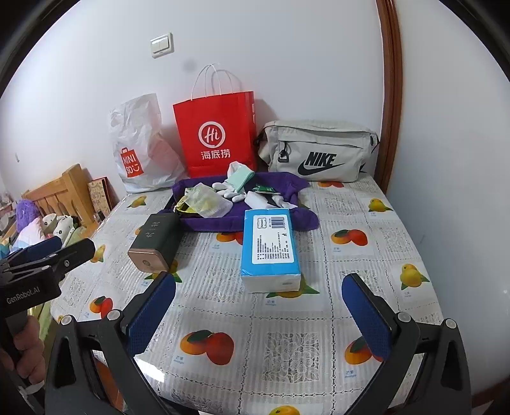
**The blue box at (x=270, y=265) vs the grey Nike bag at (x=312, y=150): which is smaller in real life?**
blue box

**For the purple fleece cloth at (x=213, y=225) to reach the blue box at (x=270, y=265), which depth direction relative to the camera is needed: farther or closer?**
closer

**The purple fleece cloth at (x=213, y=225) is the destination. Which way should the grey Nike bag at (x=312, y=150) be pushed: left or right?**
left

